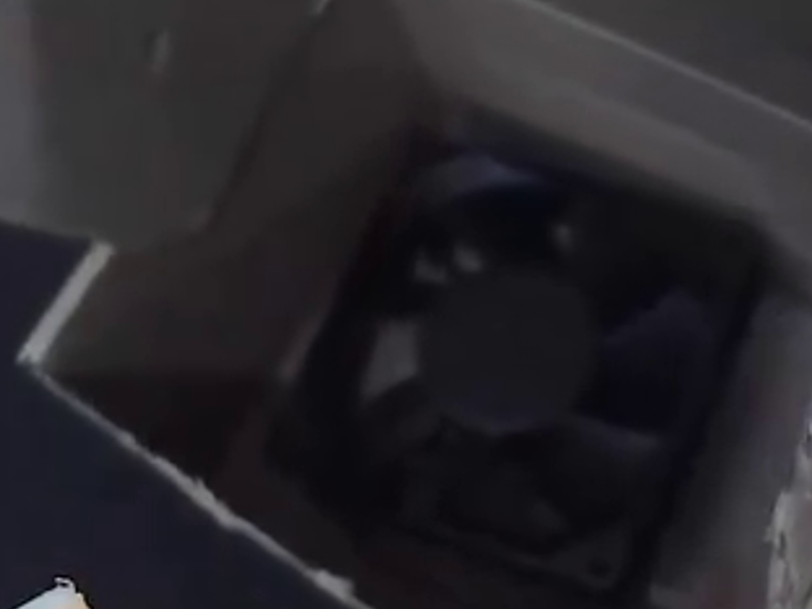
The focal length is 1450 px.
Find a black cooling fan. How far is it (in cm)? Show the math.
Pixel: (503, 394)
Edges: (443, 546), (587, 186)
Apparent span = √((587 − 443)² + (546 − 186)²) = 388 px
Actual span ≈ 9.7 cm
Depth = focal length × actual span ÷ apparent span = 1450 × 9.7 ÷ 388 = 36.2 cm
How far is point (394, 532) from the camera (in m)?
0.36
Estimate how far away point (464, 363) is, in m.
0.34
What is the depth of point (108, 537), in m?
0.38
